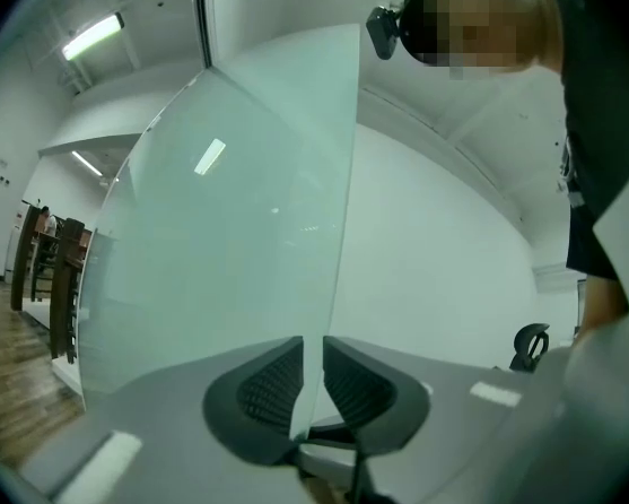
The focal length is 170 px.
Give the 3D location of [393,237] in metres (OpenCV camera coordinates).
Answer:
(0.393, -0.072, 0.801)

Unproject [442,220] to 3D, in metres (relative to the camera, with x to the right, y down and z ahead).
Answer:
(0.813, -0.203, 0.930)

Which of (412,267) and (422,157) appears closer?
(412,267)

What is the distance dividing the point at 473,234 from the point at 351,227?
107.1 cm

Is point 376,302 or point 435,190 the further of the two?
point 435,190

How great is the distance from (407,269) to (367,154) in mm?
685

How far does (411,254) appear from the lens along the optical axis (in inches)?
31.85

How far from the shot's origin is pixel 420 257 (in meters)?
0.821

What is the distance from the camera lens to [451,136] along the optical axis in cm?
138.7

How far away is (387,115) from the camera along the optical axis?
3.926 ft

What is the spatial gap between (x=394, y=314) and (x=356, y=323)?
0.201 m

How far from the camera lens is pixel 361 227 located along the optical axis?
2.532 ft

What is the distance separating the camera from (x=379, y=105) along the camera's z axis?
4.005ft

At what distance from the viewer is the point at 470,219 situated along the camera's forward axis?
104.0cm

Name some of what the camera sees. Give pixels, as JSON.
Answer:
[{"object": "pane", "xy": [226, 262]}]

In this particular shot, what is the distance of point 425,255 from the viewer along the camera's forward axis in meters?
0.831

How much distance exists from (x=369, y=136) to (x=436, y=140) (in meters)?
0.979
